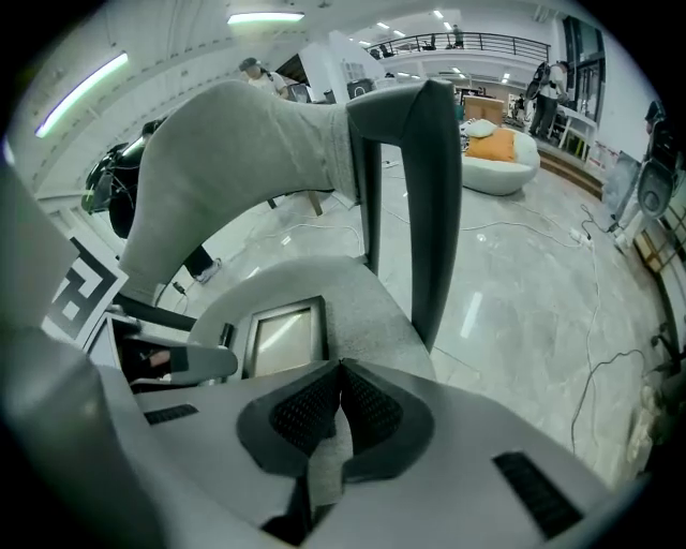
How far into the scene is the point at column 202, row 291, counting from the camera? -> About 113.9 centimetres.
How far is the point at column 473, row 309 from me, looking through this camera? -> About 54.7 centimetres.
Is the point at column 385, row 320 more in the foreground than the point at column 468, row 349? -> Yes.
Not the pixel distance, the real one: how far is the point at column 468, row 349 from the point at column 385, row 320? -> About 54.1 centimetres.
